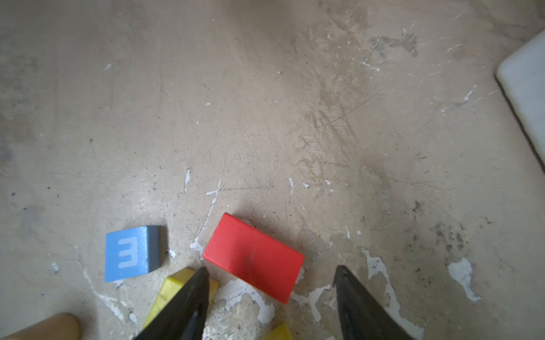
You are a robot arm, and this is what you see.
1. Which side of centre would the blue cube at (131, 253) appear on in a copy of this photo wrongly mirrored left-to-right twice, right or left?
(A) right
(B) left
(B) left
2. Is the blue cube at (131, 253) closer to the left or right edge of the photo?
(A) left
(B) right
(A) left
